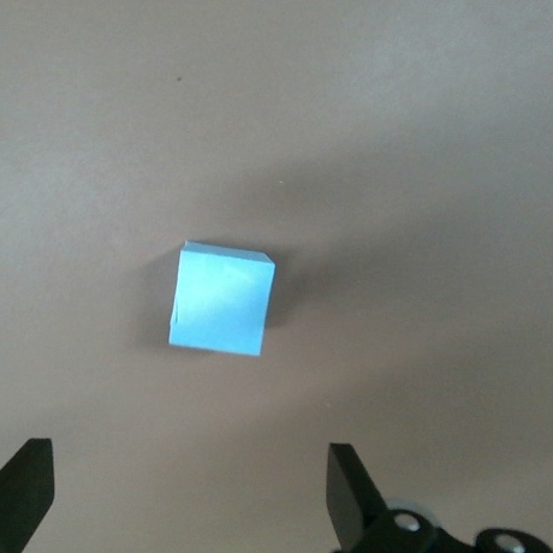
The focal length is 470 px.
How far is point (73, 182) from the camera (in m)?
0.332
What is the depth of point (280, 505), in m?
0.392
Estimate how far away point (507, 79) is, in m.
0.333
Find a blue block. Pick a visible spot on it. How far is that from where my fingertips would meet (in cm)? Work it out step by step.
Where the fingertips would meet: pixel (190, 469), depth ≈ 16.4 cm
Blue block: pixel (223, 283), depth ≈ 29.4 cm
Ahead = object depth - fingertip depth = 29.4 - 16.4 = 13.0 cm
Right of the fingertips ≈ 1.2 cm
Down from the fingertips ≈ -6.9 cm
Total distance = sqrt(ahead^2 + right^2 + down^2) = sqrt(13.0^2 + 1.2^2 + (-6.9)^2) = 14.8 cm
